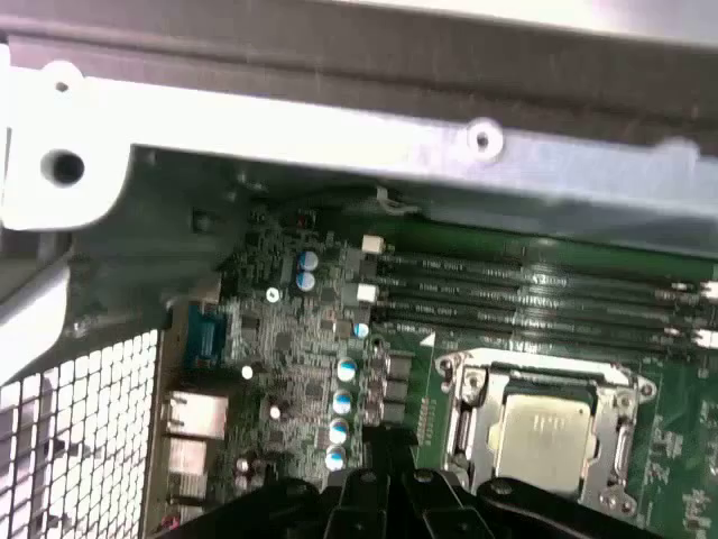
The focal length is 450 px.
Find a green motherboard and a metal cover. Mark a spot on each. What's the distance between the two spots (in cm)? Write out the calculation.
Green motherboard: pixel (293, 336), depth ≈ 20.6 cm
Metal cover: pixel (476, 422), depth ≈ 20.3 cm
Offset in the image plane ≈ 9.3 cm
Depth offset = 20.6 - 20.3 = 0.3 cm
Straight-line distance = sqrt(offset in the image plane^2 + depth offset^2) = sqrt(9.3^2 + 0.3^2) = 9.3 cm
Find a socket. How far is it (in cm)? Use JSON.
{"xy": [546, 434], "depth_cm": 20.1}
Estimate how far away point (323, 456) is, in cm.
20.7
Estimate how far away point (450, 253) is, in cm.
20.2
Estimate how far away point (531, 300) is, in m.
0.20
